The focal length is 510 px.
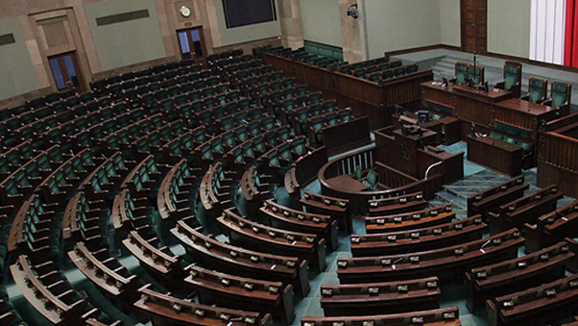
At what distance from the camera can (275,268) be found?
589 centimetres

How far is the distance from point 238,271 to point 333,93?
8.61 metres

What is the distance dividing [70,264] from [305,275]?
3.34 metres

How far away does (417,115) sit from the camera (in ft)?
34.2

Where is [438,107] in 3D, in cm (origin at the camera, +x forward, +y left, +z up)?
(1139, -347, 128)

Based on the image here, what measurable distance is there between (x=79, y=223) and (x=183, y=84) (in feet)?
25.3

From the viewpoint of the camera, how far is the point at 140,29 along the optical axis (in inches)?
673

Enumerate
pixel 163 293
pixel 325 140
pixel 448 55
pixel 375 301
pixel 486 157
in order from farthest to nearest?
1. pixel 448 55
2. pixel 325 140
3. pixel 486 157
4. pixel 163 293
5. pixel 375 301

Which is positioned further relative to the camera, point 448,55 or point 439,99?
point 448,55

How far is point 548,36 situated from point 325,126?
6779mm

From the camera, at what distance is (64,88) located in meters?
16.1

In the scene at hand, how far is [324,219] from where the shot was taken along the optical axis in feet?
23.0

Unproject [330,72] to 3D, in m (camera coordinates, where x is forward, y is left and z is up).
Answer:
(13.76, -1.20, 2.43)

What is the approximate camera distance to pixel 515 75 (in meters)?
10.2

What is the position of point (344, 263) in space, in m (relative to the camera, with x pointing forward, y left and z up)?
(5.75, -0.65, -1.13)

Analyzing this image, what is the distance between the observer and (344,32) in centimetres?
1642

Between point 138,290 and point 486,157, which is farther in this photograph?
point 486,157

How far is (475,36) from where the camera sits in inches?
595

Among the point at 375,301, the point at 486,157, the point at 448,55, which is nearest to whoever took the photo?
the point at 375,301

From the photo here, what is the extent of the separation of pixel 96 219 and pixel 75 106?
267 inches

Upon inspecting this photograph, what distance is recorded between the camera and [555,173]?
8.10 metres

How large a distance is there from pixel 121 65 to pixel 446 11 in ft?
34.3

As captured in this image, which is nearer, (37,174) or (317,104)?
(37,174)
